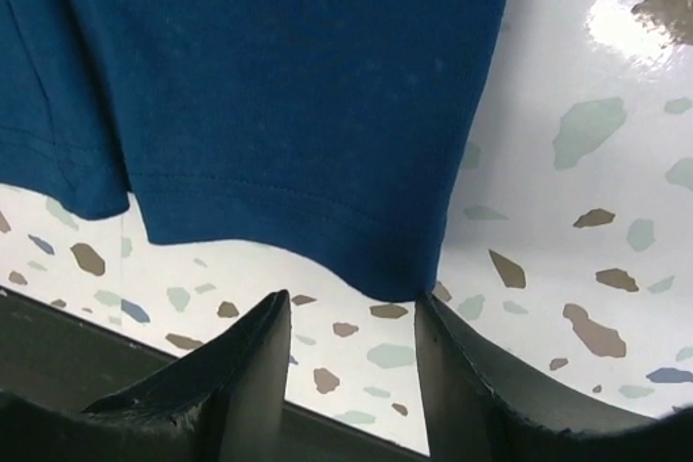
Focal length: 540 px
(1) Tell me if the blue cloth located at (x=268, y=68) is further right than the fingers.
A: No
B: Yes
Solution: A
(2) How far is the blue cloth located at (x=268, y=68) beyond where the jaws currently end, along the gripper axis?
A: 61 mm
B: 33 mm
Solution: B
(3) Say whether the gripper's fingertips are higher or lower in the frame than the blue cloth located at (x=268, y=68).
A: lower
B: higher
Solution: A
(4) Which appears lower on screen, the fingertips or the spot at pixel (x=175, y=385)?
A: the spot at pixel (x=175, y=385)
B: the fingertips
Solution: A
